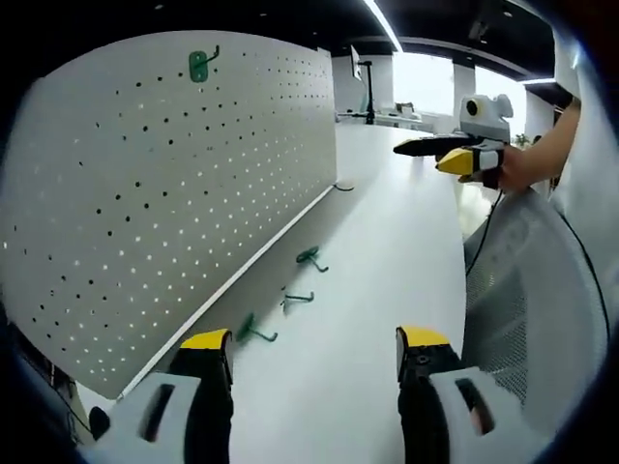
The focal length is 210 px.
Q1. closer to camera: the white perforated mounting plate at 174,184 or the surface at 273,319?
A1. white perforated mounting plate at 174,184

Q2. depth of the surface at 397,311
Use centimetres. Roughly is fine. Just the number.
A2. 25

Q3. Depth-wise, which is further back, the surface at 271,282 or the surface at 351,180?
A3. surface at 351,180

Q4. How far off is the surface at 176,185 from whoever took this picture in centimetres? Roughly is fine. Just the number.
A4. 19

